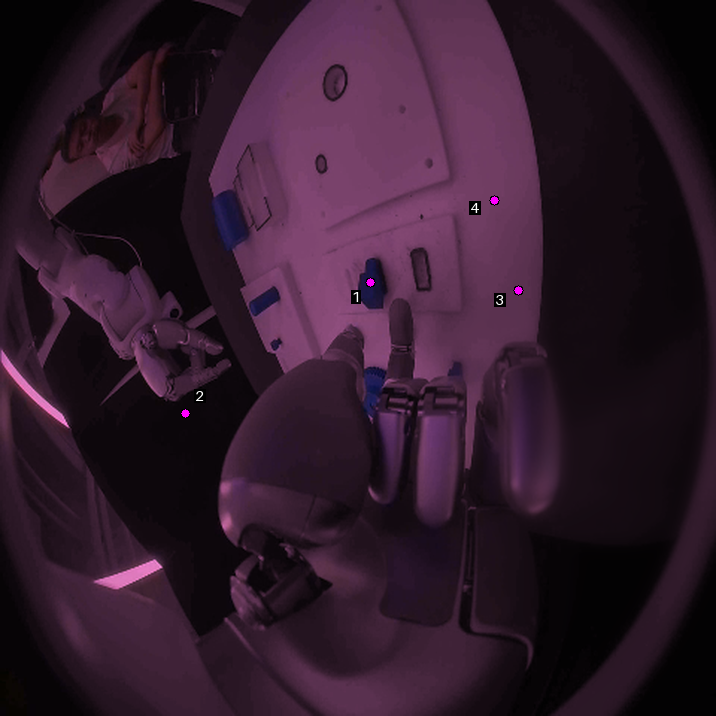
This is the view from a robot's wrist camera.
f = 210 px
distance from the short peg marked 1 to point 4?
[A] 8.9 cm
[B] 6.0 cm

[A]

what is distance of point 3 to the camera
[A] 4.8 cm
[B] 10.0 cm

[B]

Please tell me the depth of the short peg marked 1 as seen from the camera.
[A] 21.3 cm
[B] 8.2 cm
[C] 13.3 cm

[C]

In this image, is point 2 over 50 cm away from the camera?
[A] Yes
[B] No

[A]

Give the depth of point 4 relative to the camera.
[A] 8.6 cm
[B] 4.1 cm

[A]

